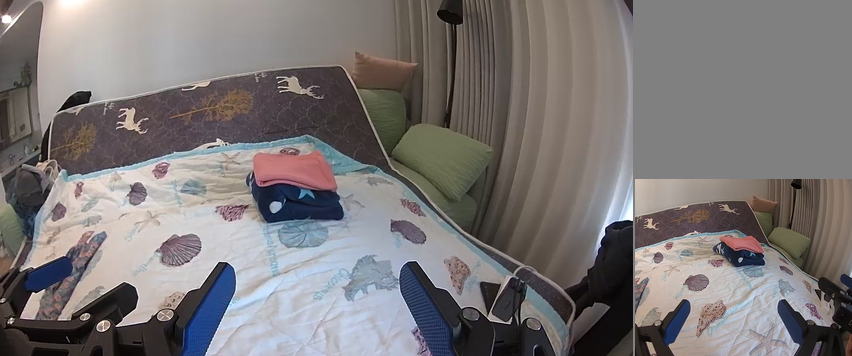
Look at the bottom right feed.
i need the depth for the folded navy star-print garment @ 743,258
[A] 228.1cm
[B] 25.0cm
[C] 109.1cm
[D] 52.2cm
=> D
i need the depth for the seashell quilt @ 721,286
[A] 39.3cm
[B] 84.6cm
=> A
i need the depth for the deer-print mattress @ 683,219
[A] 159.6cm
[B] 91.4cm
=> B
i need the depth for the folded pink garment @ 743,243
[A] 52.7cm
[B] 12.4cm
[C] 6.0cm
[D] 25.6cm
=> A
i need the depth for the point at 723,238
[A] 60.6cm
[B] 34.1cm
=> A
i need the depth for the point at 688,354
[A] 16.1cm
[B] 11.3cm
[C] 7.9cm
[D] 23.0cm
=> A
